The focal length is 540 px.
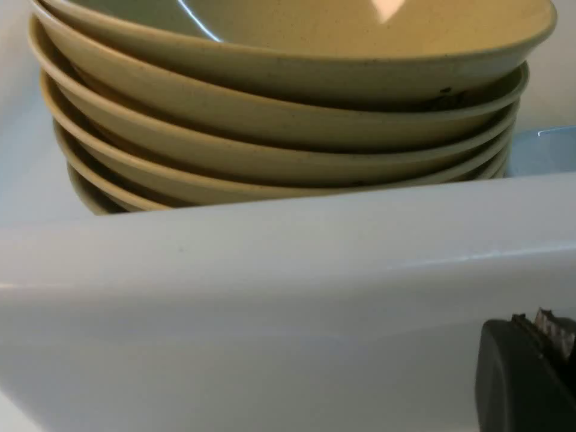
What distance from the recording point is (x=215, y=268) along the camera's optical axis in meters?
0.108

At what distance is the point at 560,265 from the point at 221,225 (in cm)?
6.9

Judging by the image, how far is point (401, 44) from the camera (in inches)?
11.59

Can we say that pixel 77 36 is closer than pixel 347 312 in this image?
No

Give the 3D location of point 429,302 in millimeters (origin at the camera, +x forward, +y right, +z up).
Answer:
(107, 28, -17)

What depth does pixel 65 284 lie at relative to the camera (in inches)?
4.29

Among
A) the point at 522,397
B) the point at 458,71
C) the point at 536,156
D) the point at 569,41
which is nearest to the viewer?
the point at 522,397

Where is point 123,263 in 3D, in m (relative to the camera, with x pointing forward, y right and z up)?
(0.111, -0.033, -0.009)

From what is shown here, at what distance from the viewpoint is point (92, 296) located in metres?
0.108

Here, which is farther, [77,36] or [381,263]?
[77,36]

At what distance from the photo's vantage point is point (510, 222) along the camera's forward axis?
109mm

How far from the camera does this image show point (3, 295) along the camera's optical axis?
0.110m

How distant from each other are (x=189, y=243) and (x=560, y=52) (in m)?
0.438

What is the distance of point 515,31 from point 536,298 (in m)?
0.165

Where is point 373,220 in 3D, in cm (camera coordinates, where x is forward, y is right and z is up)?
(11.4, 1.8, -0.1)

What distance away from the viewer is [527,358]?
9.3cm

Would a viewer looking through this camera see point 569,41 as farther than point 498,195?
Yes

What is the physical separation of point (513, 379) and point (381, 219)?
41mm

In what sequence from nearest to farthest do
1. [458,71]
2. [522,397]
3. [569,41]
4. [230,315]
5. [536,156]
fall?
[522,397]
[230,315]
[458,71]
[536,156]
[569,41]

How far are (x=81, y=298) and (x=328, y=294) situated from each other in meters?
0.048

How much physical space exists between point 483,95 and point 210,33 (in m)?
0.172

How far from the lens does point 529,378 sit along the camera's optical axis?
0.087 metres

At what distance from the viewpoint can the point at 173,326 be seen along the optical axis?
0.112 meters
